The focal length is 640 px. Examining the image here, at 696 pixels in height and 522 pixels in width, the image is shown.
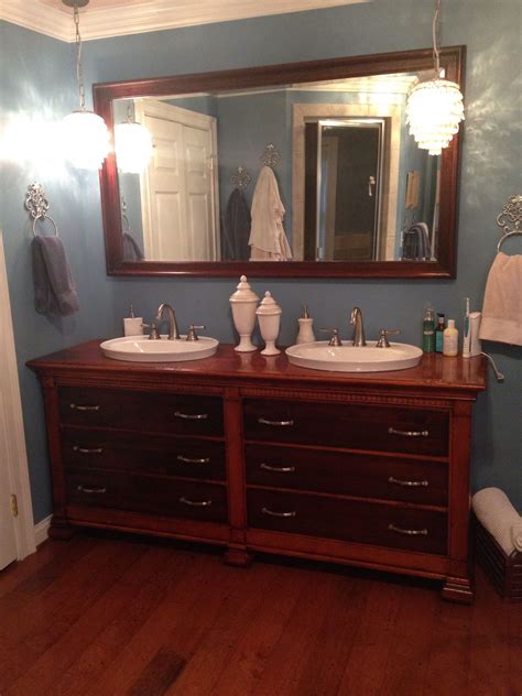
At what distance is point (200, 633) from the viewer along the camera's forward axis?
2.15 metres

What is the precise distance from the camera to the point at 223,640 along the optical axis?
6.93 feet

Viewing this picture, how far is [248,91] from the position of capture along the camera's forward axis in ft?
8.80

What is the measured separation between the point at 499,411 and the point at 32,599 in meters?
1.96

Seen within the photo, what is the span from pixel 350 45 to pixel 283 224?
743mm

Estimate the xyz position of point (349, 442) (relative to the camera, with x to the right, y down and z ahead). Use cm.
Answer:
(32, 34, 232)

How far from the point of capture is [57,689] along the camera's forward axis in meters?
1.92

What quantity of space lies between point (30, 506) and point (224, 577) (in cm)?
90

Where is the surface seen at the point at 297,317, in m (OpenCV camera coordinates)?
(0.16, -0.13, 2.79)

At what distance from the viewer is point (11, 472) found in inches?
103

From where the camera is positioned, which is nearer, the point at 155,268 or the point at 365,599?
the point at 365,599

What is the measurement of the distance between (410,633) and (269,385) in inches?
38.0

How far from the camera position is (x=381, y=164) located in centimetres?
256

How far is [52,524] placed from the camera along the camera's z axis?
111 inches

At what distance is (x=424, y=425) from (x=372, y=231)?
855mm

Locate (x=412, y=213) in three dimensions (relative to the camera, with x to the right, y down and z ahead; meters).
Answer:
(0.61, -0.54, 2.55)

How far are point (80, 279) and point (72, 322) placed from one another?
8.6 inches

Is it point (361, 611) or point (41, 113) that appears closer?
point (361, 611)

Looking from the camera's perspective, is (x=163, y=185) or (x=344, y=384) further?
(x=163, y=185)

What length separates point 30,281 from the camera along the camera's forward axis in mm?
2672

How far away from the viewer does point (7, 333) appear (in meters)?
2.54
